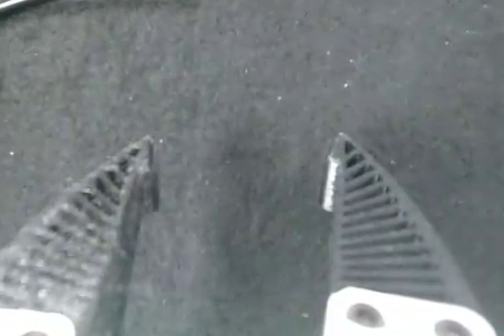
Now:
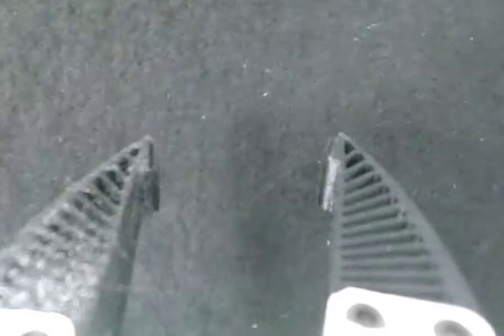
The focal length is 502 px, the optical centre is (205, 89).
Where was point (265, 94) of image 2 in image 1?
[345, 86]
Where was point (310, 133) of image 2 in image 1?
[387, 133]
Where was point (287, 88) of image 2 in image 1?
[369, 83]
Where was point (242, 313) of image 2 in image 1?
[294, 302]
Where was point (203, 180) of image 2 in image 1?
[270, 163]
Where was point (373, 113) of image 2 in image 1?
[455, 123]
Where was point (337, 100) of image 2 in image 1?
[419, 103]
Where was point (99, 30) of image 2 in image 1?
out of view
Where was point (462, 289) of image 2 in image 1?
on the gripper
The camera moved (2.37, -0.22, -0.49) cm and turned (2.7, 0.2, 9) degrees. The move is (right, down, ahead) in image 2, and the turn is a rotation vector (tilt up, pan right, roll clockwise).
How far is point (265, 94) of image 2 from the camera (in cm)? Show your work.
Same point in image 1: (345, 86)
Lens distortion: small
With the camera's turn undone = (345, 86) rotated by (-2.7, -0.2, -9) degrees = (343, 88)
Shift in x = 343 - 265 = 78 px
Pixels from centre = 343 - 205 = 138 px
Depth = (focal length · move right - pixels from centre · move ahead) / shift = (502 · 2.37 - 138 · (-0.49)) / 78 = (1189.74 - (-67.62)) / 78 = 1257.36 / 78 = 16.1 cm
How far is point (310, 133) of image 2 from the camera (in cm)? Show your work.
Same point in image 1: (387, 133)
Lens distortion: small
With the camera's turn undone = (387, 133) rotated by (-2.7, -0.2, -9) degrees = (392, 128)
Shift in x = 392 - 310 = 82 px
Pixels from centre = 392 - 205 = 187 px
Depth = (focal length · move right - pixels from centre · move ahead) / shift = (502 · 2.37 - 187 · (-0.49)) / 82 = (1189.74 - (-91.63)) / 82 = 1281.37 / 82 = 15.6 cm
